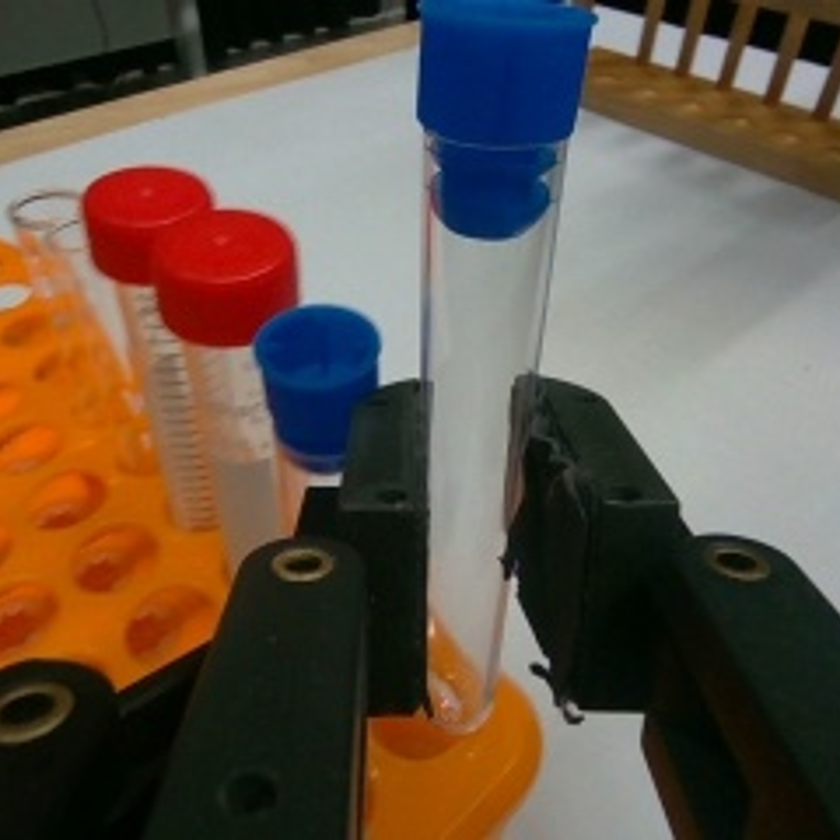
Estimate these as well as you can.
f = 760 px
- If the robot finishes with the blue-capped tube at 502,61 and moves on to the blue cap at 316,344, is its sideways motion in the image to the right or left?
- left
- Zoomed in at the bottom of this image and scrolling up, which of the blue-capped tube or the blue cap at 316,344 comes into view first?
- the blue cap
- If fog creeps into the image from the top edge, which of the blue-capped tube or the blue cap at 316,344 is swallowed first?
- the blue-capped tube
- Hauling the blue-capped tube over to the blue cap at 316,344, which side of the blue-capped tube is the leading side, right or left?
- left
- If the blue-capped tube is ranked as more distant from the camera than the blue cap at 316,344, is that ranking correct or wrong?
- wrong
